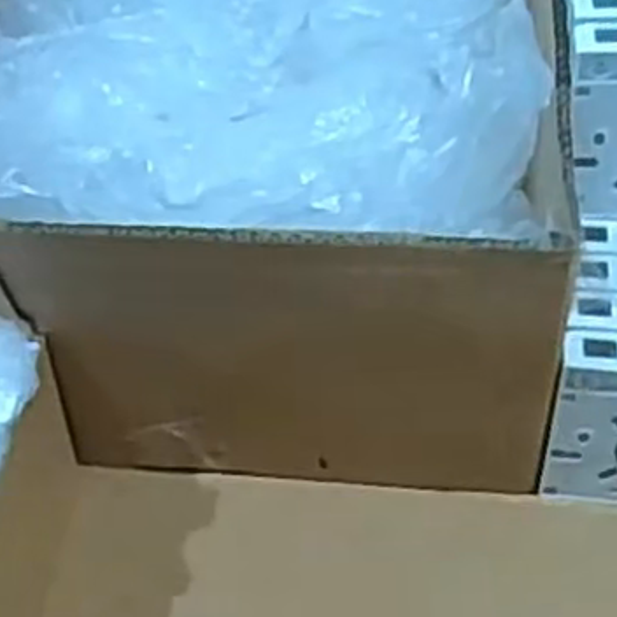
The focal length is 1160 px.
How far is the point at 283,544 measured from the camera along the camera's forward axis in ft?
1.63

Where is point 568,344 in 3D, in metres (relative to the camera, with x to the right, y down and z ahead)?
(0.100, 0.013, 0.461)

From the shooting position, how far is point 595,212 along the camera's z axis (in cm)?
50.3

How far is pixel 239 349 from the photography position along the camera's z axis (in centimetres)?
47.4

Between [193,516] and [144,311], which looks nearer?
[144,311]

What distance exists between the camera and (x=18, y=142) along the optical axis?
1.586 ft

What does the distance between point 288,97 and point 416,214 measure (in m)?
0.12

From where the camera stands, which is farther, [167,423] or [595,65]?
[167,423]

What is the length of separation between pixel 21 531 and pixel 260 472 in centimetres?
10.8

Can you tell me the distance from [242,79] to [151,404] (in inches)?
6.42

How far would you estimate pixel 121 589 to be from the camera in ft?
1.60

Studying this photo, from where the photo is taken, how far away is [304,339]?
46.6cm

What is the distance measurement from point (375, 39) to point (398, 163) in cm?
6.6

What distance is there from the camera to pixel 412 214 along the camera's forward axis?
45.5 cm

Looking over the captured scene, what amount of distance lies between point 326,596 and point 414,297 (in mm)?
132

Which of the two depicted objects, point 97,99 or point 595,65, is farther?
point 97,99

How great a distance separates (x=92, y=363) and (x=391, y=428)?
5.01 inches

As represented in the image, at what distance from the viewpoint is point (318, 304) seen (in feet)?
1.46

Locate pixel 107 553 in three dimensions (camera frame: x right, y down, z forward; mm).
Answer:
(-87, 105, 502)

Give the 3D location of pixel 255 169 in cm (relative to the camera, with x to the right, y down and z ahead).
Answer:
(-2.3, -5.9, 48.6)

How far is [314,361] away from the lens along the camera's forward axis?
1.556 feet
